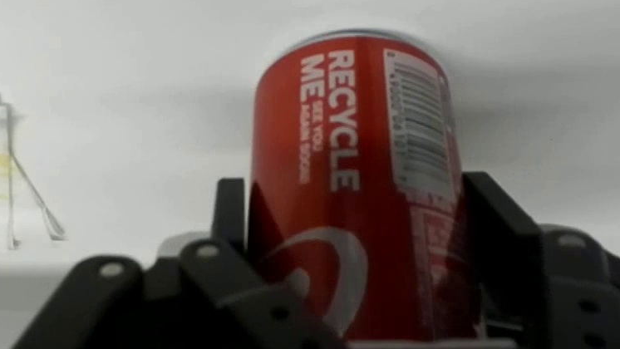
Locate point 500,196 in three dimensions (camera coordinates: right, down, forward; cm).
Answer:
(4.5, 0.5, 15.2)

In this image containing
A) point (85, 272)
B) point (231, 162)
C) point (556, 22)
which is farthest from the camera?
point (231, 162)

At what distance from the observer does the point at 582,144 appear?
0.696ft

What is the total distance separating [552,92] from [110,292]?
0.142 metres

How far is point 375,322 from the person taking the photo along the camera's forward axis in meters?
0.127

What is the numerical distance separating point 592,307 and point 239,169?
152 millimetres

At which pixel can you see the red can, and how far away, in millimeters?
(355, 172), 142 millimeters

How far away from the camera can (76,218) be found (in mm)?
278

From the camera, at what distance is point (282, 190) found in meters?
0.147

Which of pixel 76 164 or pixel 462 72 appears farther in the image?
pixel 76 164

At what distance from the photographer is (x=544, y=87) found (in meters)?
0.186

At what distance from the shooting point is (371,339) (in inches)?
4.96

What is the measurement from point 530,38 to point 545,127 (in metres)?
0.046

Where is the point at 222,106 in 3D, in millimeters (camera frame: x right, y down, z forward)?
(-29, -22, 198)

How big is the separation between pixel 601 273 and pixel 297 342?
2.36 inches

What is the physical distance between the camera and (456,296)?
0.137 metres

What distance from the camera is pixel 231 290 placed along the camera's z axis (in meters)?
0.106

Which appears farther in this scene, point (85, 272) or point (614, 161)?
point (614, 161)
